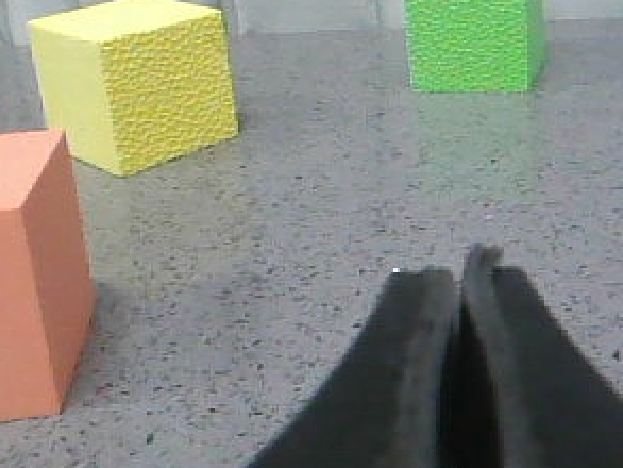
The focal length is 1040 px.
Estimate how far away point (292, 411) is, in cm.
28.0
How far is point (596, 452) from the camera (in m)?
0.078
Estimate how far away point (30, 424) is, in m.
0.282
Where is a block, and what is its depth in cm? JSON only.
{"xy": [135, 69], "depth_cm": 43.8}
